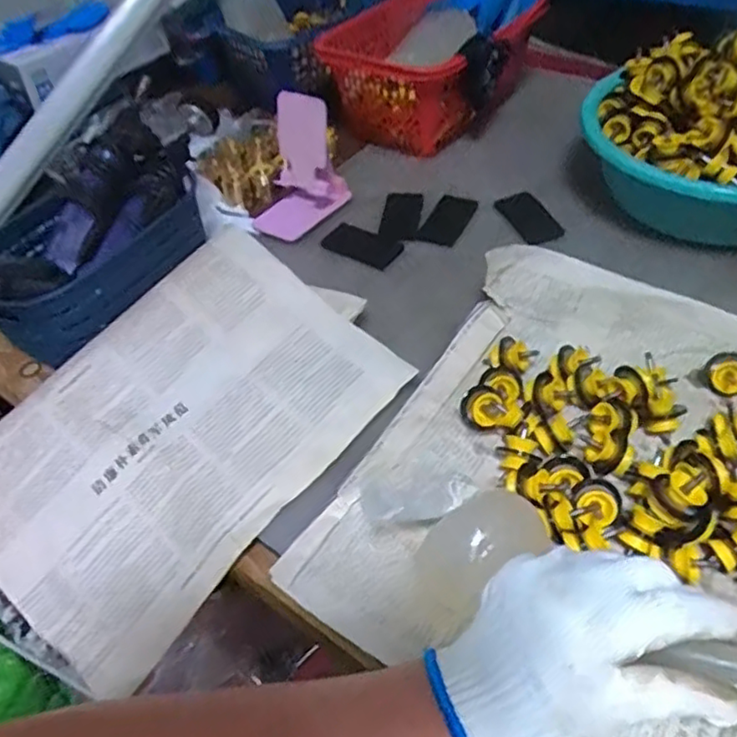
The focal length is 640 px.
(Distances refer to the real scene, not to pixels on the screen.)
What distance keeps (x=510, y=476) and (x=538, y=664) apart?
15.6 cm

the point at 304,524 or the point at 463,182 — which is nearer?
the point at 304,524

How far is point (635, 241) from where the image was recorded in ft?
2.116

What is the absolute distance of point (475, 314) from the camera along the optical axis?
0.556 metres

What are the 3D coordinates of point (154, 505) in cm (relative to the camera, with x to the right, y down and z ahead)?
(-16.1, 10.3, 48.4)

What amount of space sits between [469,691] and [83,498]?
1.053 ft

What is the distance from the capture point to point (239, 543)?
455 millimetres

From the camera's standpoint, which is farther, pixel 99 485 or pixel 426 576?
pixel 99 485

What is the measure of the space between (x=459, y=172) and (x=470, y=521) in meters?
0.473

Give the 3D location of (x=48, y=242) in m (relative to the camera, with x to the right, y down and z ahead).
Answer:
(-0.298, -0.117, 0.599)

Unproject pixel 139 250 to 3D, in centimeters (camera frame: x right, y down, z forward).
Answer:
(-20.2, -10.4, 56.6)

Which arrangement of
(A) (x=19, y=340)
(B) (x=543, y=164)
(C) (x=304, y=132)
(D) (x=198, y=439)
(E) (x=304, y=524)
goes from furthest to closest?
(B) (x=543, y=164) > (C) (x=304, y=132) > (A) (x=19, y=340) > (D) (x=198, y=439) > (E) (x=304, y=524)

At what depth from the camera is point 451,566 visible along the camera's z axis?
0.384m

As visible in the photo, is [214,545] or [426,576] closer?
[426,576]

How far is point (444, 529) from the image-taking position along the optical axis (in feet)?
1.296

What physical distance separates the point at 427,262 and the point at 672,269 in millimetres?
241

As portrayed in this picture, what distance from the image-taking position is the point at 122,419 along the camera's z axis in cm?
50.8

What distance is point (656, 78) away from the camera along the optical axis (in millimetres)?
611

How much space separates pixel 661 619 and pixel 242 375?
0.350m

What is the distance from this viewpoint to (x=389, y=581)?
1.397ft

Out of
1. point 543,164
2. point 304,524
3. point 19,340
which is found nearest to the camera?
point 304,524

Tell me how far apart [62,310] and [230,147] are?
33.0 centimetres

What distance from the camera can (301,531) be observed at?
0.446 m
